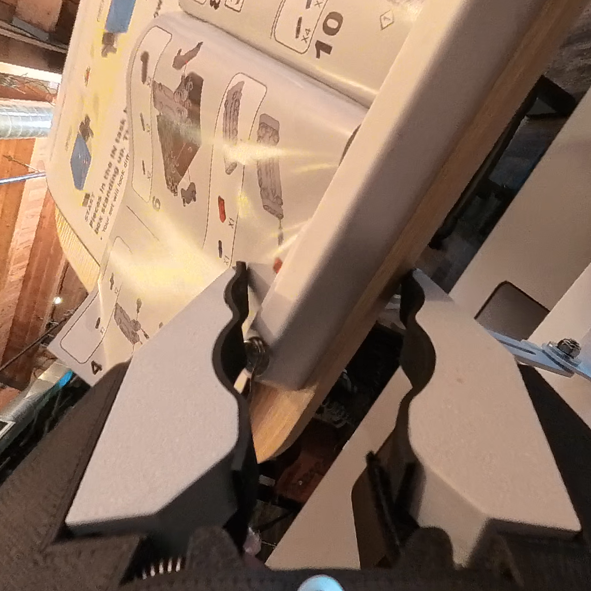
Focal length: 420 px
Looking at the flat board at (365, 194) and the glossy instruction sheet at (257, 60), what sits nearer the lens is the flat board.
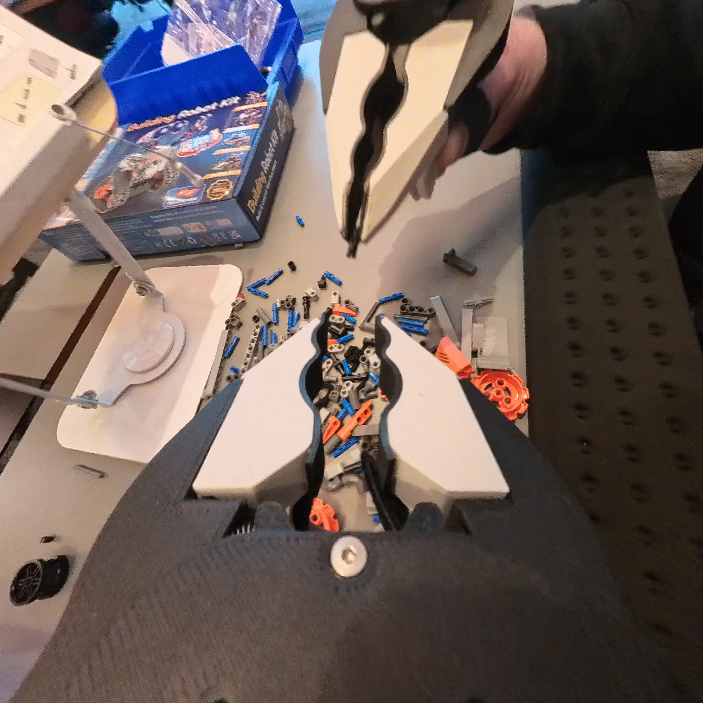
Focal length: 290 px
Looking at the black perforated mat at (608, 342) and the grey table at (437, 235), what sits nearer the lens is the black perforated mat.
